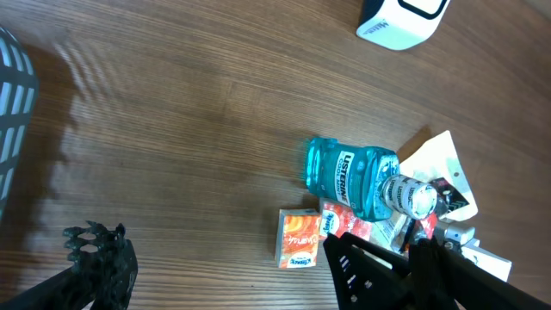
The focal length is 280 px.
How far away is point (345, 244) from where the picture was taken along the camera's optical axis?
0.912ft

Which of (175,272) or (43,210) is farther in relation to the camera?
(175,272)

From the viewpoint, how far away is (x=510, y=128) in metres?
0.531

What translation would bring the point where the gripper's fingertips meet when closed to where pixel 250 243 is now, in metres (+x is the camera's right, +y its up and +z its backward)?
(-0.032, -0.081, -0.271)

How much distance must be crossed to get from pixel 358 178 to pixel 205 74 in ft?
0.660

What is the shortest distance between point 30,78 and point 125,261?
0.710 feet

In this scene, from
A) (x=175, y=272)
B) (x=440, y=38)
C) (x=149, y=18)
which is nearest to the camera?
(x=149, y=18)

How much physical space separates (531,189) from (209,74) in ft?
2.280

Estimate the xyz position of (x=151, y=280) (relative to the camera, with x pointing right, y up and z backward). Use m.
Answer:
(-0.147, -0.146, -0.326)

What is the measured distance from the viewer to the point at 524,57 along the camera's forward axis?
1.689 feet

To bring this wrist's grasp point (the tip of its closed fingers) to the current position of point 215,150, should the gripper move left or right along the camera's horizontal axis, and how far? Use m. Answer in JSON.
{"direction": "left", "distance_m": 0.071}

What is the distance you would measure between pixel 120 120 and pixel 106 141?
2.6 cm

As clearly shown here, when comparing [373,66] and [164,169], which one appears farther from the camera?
[373,66]

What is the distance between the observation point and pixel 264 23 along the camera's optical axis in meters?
0.331

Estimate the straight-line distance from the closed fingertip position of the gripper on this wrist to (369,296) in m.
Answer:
0.187

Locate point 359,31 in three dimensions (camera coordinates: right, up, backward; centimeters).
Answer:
(10.9, 16.3, -36.5)

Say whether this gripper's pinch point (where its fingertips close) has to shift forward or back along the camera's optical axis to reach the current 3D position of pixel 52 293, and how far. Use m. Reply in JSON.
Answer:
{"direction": "back", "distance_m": 0.034}

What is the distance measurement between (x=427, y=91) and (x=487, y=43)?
6.18 inches

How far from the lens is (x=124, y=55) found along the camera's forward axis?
283mm

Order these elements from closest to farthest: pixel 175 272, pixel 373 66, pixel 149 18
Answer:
pixel 149 18
pixel 175 272
pixel 373 66

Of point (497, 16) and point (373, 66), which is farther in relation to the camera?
point (497, 16)

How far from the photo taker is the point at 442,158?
441 mm

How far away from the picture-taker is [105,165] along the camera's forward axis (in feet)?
0.957

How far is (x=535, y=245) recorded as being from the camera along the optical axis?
2.055 ft

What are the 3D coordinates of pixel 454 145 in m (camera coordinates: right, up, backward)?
(0.285, 0.016, -0.444)

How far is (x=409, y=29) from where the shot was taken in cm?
34.2

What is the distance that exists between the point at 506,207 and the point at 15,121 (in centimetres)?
76.6
